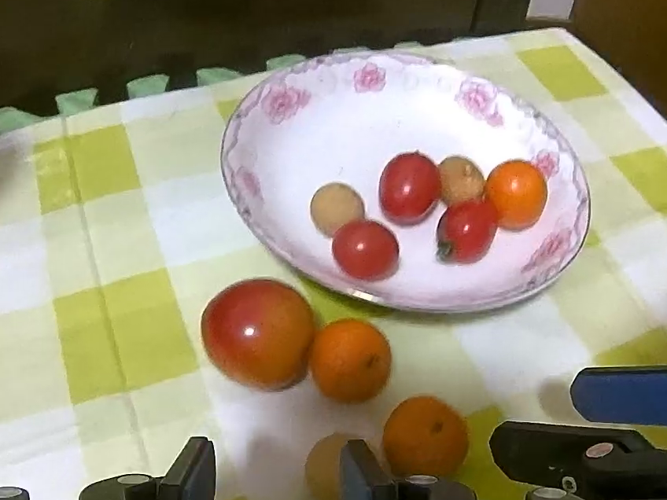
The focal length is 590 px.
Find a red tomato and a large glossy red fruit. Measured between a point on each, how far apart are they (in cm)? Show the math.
Red tomato: at (411, 178), depth ≈ 26.6 cm
Large glossy red fruit: at (259, 328), depth ≈ 21.4 cm
Offset across the image ≈ 9.7 cm
Depth offset = 26.6 - 21.4 = 5.2 cm
Total distance = √(offset across the image² + depth offset²) = √(9.7² + 5.2²) = 11.0 cm
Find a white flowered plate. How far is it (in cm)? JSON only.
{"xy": [329, 119], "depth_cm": 31.8}
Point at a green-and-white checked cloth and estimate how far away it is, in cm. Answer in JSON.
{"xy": [40, 359], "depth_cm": 24.0}
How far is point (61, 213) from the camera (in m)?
0.287
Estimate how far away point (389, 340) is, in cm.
25.3
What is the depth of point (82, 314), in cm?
25.4
